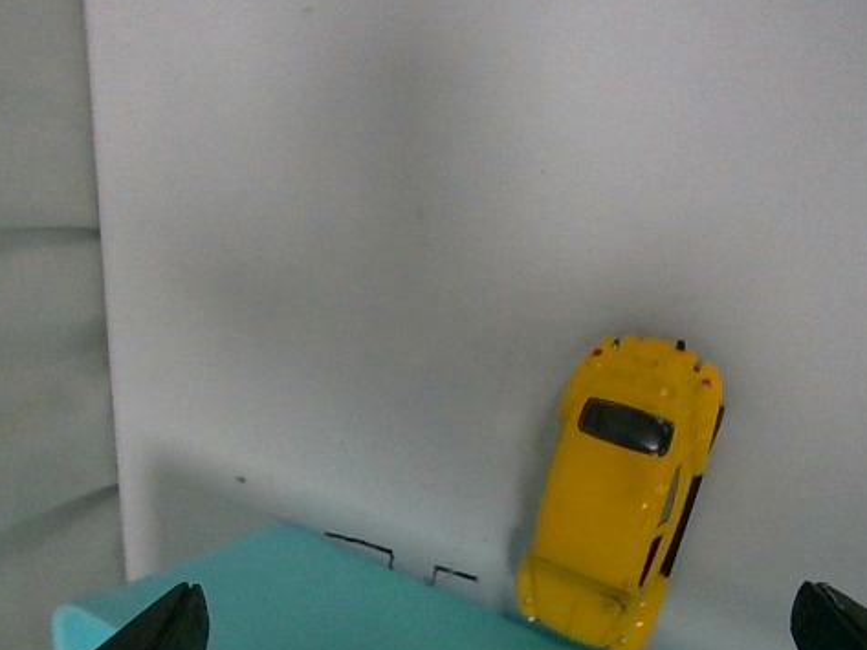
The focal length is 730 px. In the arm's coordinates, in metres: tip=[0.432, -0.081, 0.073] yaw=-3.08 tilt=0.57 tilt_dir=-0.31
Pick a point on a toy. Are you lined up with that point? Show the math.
Toy: at (640, 407)
Where the gripper would land: (685, 391)
Error right in the picture ≈ -0.010 m
Error up in the picture ≈ -0.004 m
Picture right, in the arm's axes = (cos(yaw), sin(yaw)) = (cos(-3.08), sin(-3.08)) = (-0.998, -0.062)
Picture up, in the arm's axes = (-sin(yaw), cos(yaw)) = (0.062, -0.998)
Move = error right × picture right + error up × picture up = -0.010 × (-0.998, -0.062) + (-0.004) × (0.062, -0.998) = (0.010, 0.005) m
Goal = tip + move = (0.432, -0.081) + (0.010, 0.005) = (0.442, -0.076) m
Length of the move = √(0.010² + 0.005²) = 0.011 m
Lined up (within 0.02 m)? 0.011 < 0.02, so yes
